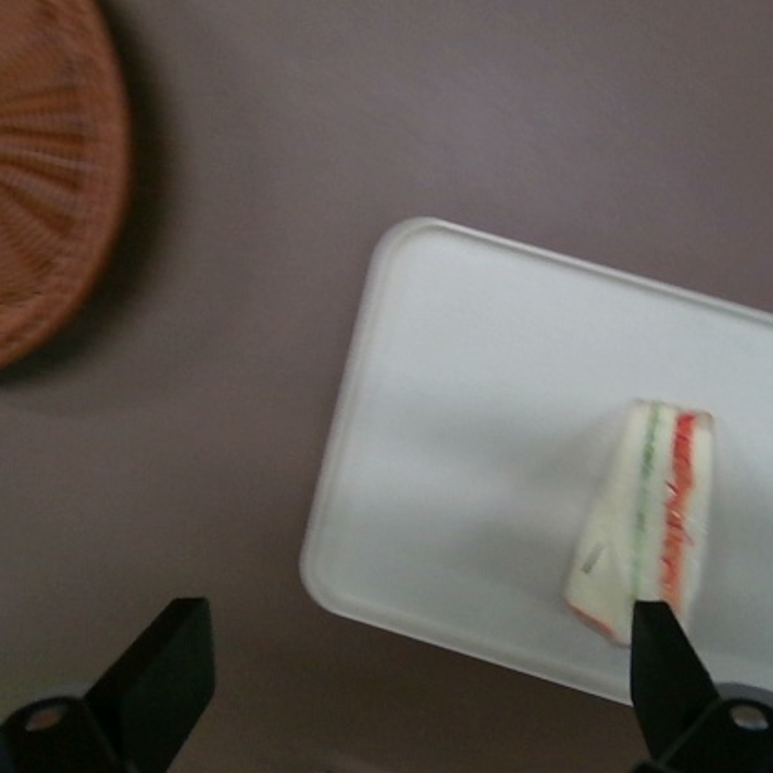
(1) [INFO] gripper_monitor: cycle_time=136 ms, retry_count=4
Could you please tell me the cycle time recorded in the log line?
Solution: The recorded cycle time is 136 ms.
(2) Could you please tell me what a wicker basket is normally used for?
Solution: It is normally used for holding or serving items such as bread or fruit.
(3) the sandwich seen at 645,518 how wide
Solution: 2.7in.
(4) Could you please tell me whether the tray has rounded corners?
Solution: Yes, it does.
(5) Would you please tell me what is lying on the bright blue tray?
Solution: The tray is actually white or pale grey, and a sandwich-like item is lying on it.
